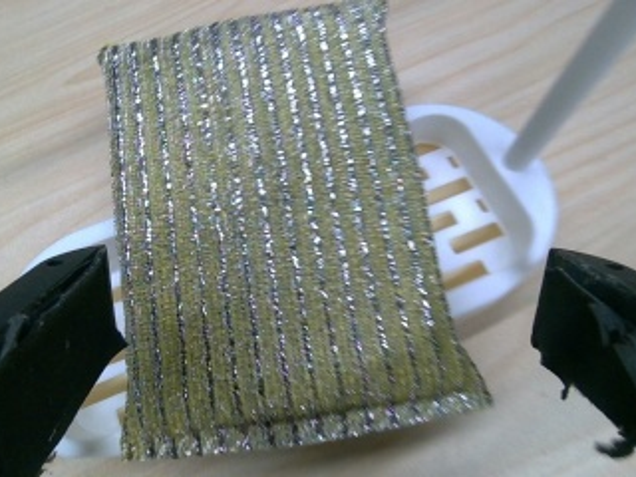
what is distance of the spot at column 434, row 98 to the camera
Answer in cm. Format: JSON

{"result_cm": 17.0}

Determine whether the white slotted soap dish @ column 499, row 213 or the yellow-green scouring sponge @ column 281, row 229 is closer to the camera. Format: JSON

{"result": "yellow-green scouring sponge"}

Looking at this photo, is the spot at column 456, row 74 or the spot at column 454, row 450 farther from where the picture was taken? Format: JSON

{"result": "spot at column 456, row 74"}

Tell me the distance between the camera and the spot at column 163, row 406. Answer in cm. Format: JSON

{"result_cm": 10.3}

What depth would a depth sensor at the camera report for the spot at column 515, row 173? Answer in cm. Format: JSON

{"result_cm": 13.0}

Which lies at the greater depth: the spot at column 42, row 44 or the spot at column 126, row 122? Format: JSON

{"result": "spot at column 42, row 44"}

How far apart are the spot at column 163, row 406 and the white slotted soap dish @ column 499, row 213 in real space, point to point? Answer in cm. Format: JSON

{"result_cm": 11.0}

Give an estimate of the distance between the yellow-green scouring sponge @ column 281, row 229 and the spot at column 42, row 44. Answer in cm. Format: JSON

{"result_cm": 15.7}

